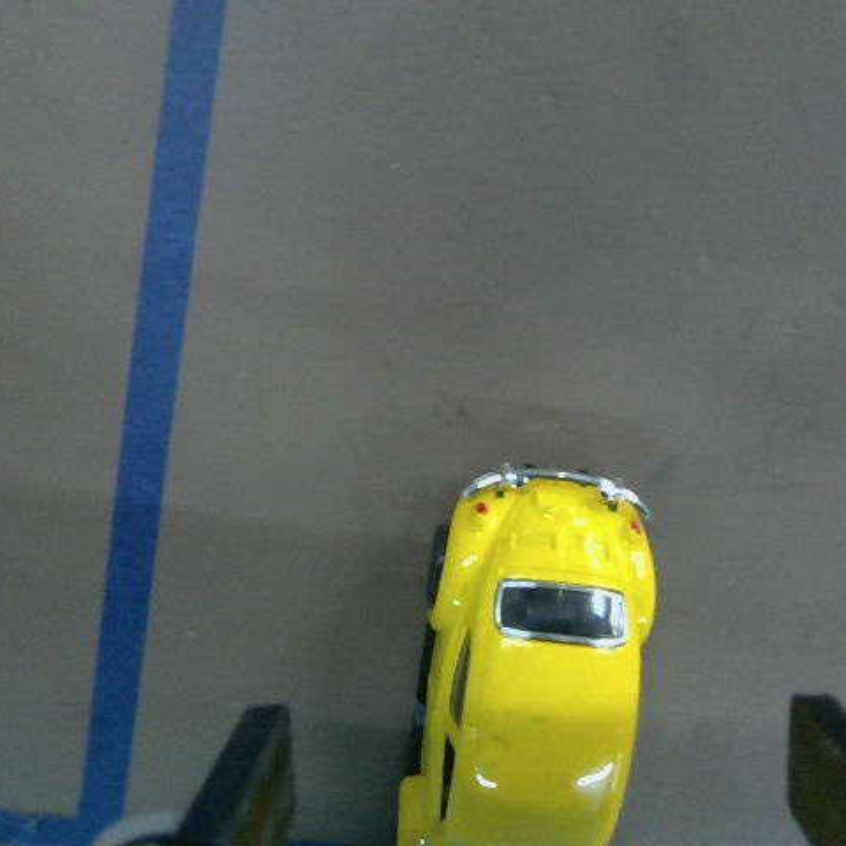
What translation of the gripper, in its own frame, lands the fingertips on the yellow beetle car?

Shift 0.1 centimeters right, 2.7 centimeters up and 0.1 centimeters back.

